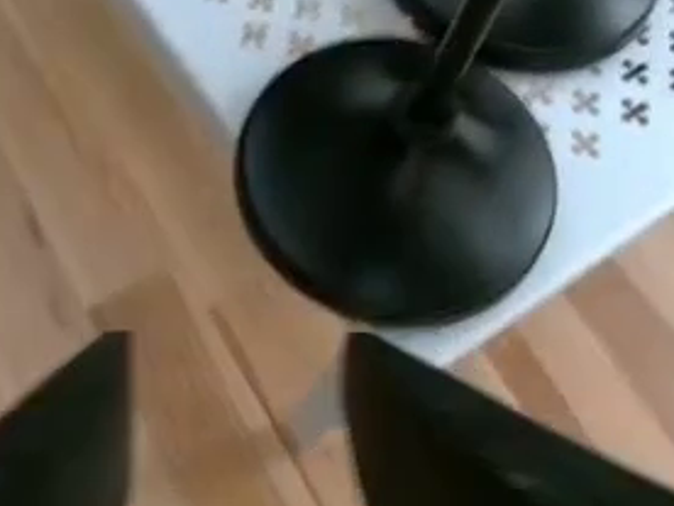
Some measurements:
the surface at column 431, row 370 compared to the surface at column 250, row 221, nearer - the surface at column 431, row 370
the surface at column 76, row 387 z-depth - 3 inches
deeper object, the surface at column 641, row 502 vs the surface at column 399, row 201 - the surface at column 399, row 201
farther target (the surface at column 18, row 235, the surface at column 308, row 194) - the surface at column 18, row 235
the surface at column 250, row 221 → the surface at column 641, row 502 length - 4 inches
